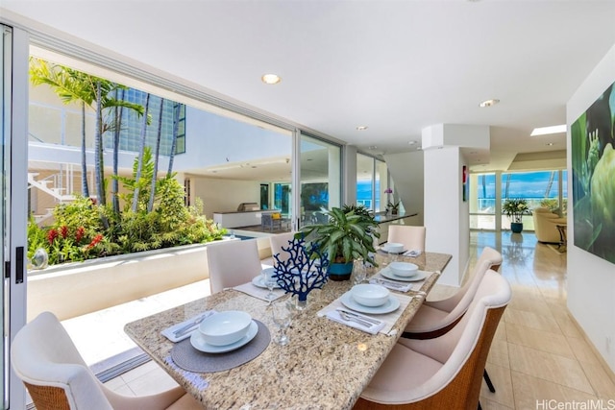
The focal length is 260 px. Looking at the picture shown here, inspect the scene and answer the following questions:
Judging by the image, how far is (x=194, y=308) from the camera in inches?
54.1

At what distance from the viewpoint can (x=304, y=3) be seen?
149 centimetres

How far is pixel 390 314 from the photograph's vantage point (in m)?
1.29

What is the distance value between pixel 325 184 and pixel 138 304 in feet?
11.5

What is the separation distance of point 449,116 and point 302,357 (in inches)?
143

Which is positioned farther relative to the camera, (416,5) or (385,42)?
(385,42)

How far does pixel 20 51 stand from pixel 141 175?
309 centimetres

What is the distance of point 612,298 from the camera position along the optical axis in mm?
1938

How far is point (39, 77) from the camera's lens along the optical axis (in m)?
3.30

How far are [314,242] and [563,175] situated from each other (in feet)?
33.8

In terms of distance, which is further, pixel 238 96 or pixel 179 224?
pixel 179 224

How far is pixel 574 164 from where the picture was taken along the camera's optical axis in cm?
260

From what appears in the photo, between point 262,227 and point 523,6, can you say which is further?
point 262,227

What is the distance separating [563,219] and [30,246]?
402 inches

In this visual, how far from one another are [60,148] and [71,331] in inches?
210

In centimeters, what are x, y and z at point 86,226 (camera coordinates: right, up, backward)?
(-320, -31, -377)

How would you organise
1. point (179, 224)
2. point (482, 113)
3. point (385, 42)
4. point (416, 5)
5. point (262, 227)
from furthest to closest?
point (262, 227), point (179, 224), point (482, 113), point (385, 42), point (416, 5)

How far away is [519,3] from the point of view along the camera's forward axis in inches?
57.9

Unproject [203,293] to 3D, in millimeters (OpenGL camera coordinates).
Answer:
(-1404, -1191, -3504)

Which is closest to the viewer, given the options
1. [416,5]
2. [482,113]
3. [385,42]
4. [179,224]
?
[416,5]

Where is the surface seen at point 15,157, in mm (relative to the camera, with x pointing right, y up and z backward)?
(-1764, 285, -1573)

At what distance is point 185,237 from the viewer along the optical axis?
4.52 metres

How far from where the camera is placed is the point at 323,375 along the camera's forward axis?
33.5 inches
